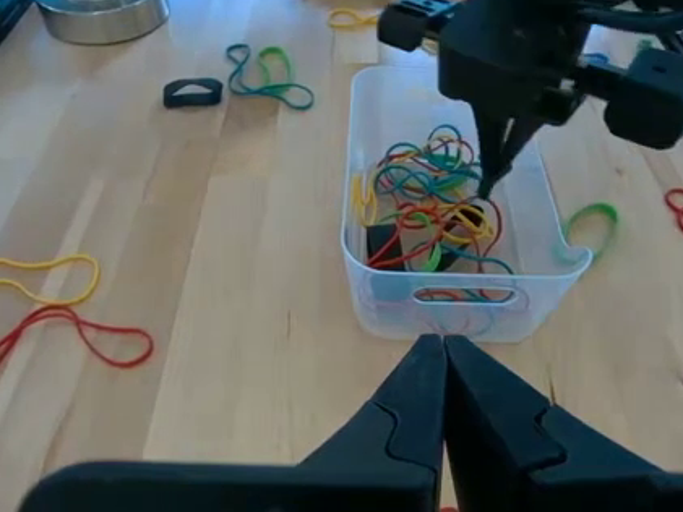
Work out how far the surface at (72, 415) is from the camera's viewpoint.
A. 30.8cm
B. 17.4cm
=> A
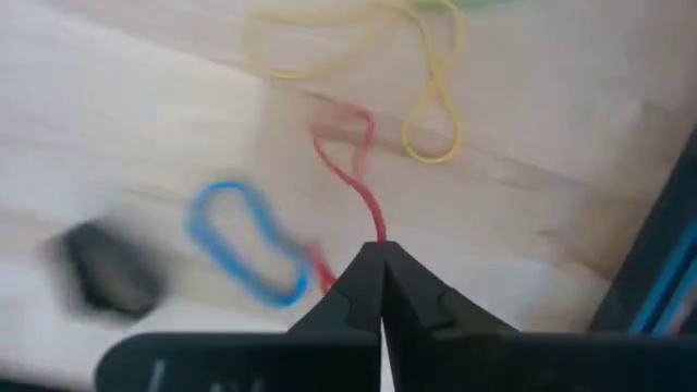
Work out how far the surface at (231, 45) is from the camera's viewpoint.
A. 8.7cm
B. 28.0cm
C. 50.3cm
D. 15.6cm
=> D
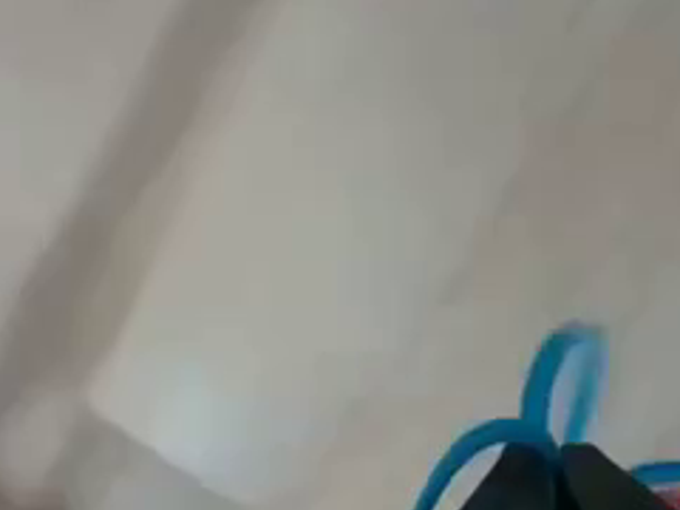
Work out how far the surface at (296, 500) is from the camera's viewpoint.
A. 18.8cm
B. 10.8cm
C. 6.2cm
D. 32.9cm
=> A
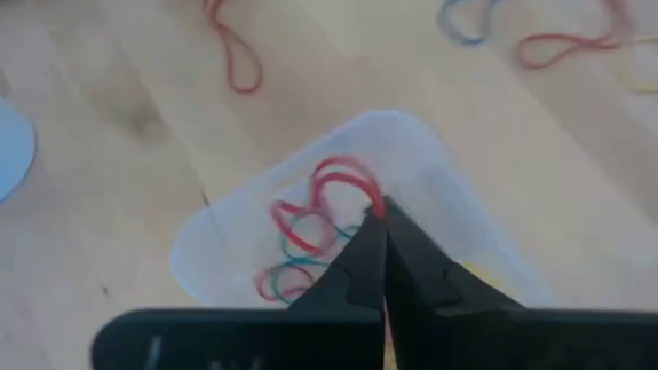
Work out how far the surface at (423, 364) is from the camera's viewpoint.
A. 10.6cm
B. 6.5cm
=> B
